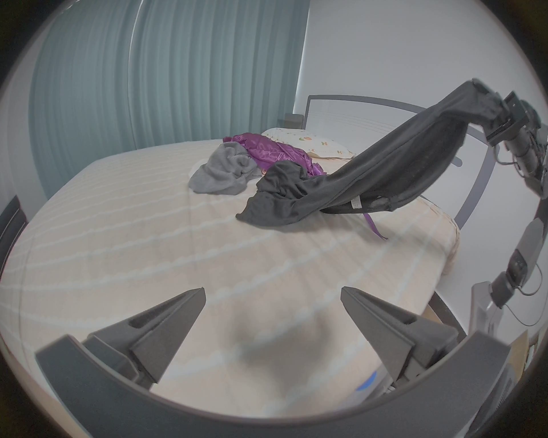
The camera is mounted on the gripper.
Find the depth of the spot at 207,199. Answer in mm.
361
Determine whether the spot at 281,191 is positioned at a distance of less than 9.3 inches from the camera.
Nope
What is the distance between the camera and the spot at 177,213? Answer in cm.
30.6
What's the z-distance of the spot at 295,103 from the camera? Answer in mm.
1397
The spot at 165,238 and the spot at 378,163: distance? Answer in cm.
38.4
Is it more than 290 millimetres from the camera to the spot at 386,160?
Nope
